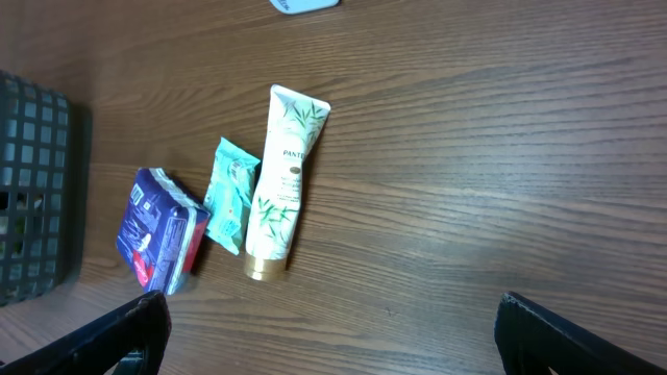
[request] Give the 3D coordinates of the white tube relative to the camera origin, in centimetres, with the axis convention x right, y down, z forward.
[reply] [-3.5, -7.9, 36.6]
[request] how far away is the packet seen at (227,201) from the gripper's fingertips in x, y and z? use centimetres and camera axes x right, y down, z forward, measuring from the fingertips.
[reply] [-12.9, -1.5, 33.0]
